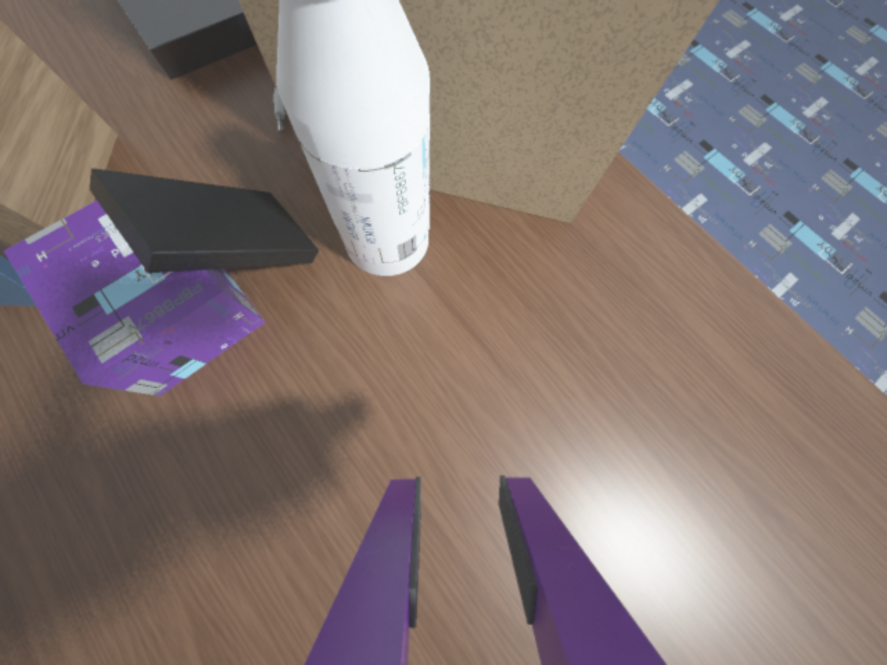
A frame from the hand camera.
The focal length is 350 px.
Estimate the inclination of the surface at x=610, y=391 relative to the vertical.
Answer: 90 deg
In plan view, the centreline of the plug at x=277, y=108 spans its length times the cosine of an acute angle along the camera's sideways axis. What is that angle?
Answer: 80 deg
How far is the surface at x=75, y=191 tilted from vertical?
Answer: 0 deg
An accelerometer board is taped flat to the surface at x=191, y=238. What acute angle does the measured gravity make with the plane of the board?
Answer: 44 deg
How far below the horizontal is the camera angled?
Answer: 73 deg
